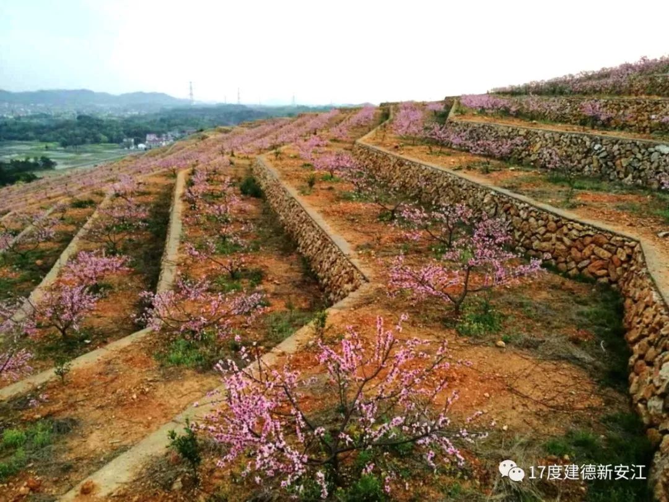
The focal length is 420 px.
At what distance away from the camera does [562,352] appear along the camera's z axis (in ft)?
24.4

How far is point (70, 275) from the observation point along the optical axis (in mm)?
14266

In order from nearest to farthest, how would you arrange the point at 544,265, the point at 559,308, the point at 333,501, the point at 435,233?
the point at 333,501
the point at 559,308
the point at 544,265
the point at 435,233

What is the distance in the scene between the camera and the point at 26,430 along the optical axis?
7.09 metres

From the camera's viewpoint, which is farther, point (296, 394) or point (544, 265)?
point (544, 265)

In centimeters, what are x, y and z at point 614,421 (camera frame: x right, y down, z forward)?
(393, 238, 582)

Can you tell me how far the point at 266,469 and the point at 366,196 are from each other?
47.8 ft

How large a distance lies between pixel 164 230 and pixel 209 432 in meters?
16.4

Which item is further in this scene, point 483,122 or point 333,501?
point 483,122

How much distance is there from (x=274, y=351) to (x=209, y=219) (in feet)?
40.4

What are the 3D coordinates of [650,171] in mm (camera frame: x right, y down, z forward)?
(10460, -2613, 13734)

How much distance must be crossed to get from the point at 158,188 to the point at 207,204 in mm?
8829

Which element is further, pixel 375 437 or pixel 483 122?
pixel 483 122

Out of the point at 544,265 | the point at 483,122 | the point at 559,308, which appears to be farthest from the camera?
the point at 483,122

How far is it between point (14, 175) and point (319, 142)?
6325cm

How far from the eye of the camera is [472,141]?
76.5 ft

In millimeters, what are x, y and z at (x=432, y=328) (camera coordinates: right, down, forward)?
(1968, 1556, 8375)

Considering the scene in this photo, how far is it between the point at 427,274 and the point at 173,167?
2939 centimetres

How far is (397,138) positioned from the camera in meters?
29.0

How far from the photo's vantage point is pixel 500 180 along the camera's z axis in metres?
16.0

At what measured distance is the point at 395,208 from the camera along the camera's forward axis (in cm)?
1522

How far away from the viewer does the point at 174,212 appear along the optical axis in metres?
19.7

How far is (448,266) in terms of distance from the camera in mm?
11031
